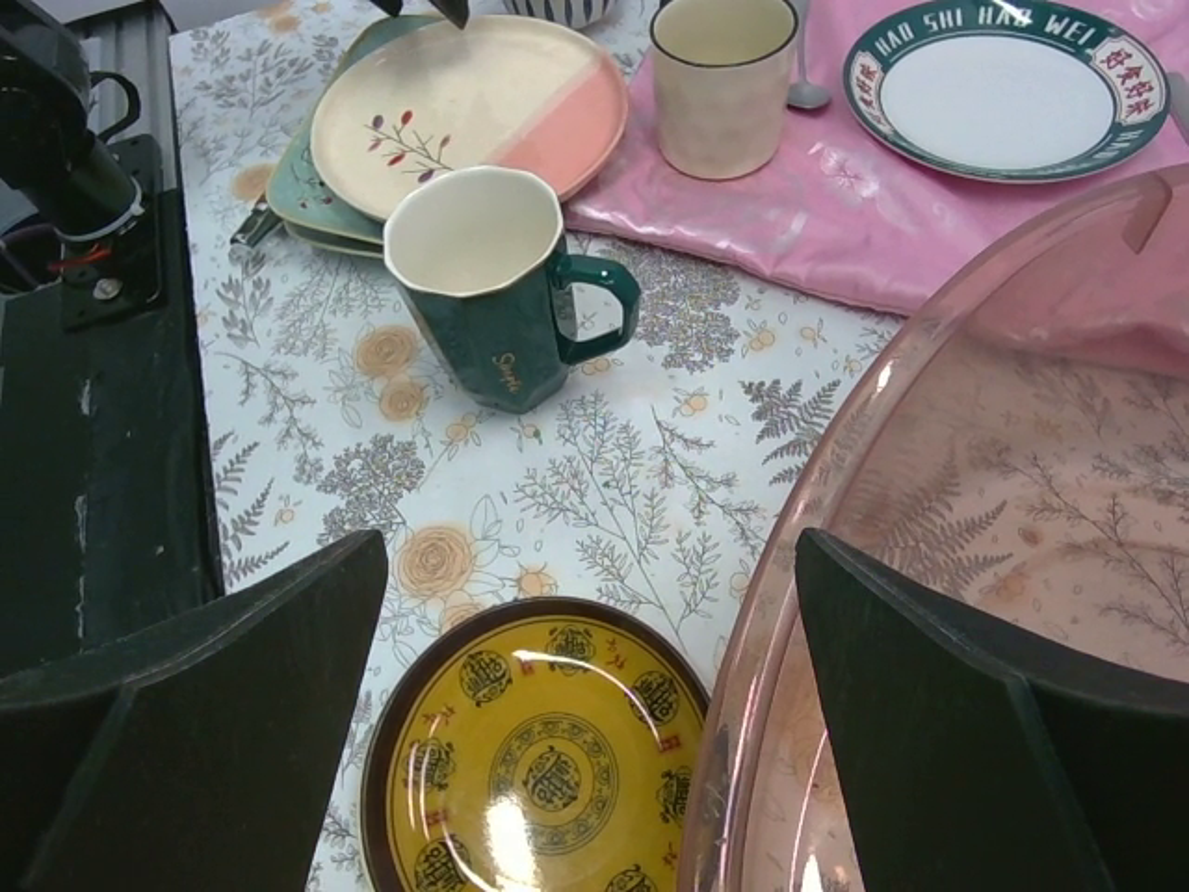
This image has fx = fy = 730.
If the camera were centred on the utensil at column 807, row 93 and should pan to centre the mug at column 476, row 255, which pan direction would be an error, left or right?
right

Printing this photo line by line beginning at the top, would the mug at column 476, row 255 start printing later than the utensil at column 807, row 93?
yes

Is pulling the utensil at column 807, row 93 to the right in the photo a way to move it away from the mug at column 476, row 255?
yes

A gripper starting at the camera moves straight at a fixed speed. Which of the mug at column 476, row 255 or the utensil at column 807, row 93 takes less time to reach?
the mug

